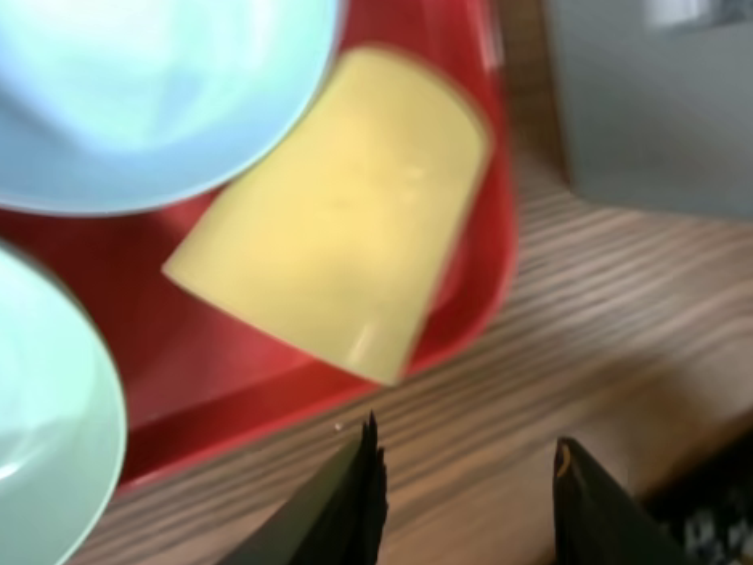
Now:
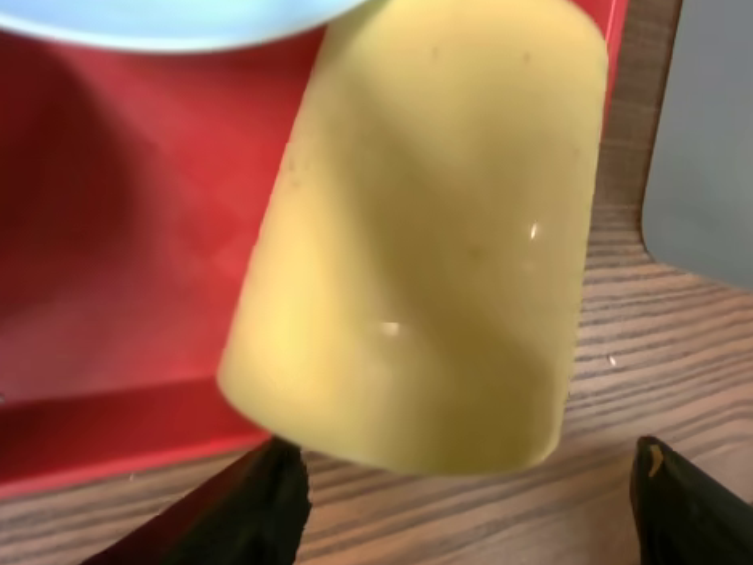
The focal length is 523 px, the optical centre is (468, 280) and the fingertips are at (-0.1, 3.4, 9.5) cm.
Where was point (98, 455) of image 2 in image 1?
[226, 434]
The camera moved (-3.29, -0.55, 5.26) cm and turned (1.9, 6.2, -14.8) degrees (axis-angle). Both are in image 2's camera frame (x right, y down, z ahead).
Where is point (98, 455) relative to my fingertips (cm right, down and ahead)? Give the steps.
In image 1: (226, 434)
Lens distortion: small
Without the rotation = (226, 434) rotated by (-1.9, -6.2, 14.8) degrees = (115, 384)
Parallax in y = 384 − 455 = -71 px
Pixels from centre = 384 − 280 = 104 px
Depth = (focal length × move down − pixels from centre × move ahead) ÷ parallax = (523 × (-0.55) − 104 × 5.26) ÷ (-71) = (-287.65 − 547.04) ÷ (-71) = -834.69 ÷ (-71) = 11.8 cm
Right of the camera ≈ -8.5 cm
Down from the camera ≈ 4.0 cm
From the fingertips = (right, down, depth) − fingertips = (-8.5, 4.0, 11.8) − (-0.1, 3.4, 9.5) = (-8.4, 0.6, 2.3) cm
Would the fingertips close on that exact spot? no
